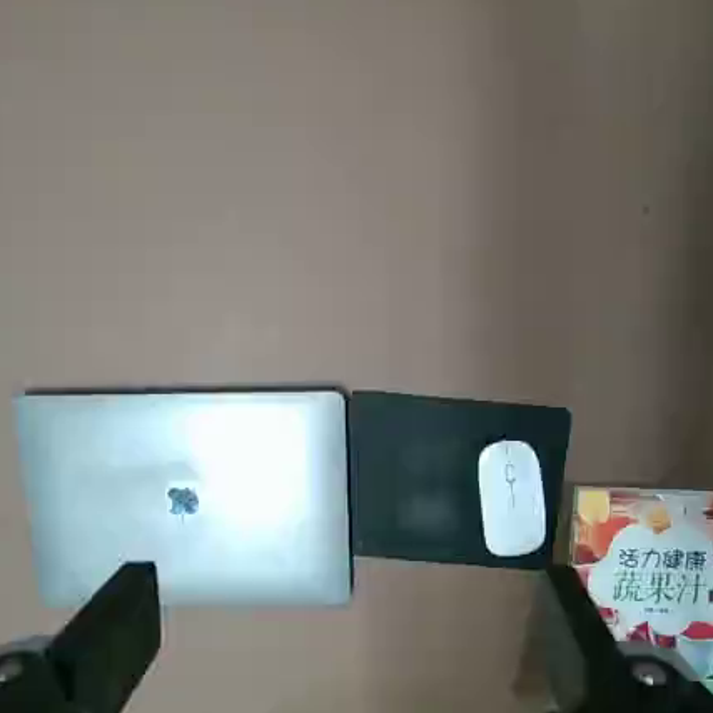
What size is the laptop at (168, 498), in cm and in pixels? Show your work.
Physical span ≈ 30.7 cm
Edges: (26, 500), (347, 496)
Span in the image = sqrt((347 - 26)^2 + (500 - 496)^2) = 321 px
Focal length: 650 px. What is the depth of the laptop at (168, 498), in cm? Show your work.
Depth = focal length * physical span / span in the image = 650 * 30.7 / 321 = 62.2 cm
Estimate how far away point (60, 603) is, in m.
0.633
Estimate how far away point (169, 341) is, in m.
0.594
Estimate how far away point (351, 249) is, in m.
0.580
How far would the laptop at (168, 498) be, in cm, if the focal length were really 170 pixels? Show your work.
Depth = focal length * physical span / span in the image = 170 * 30.7 / 321 = 16.3 cm
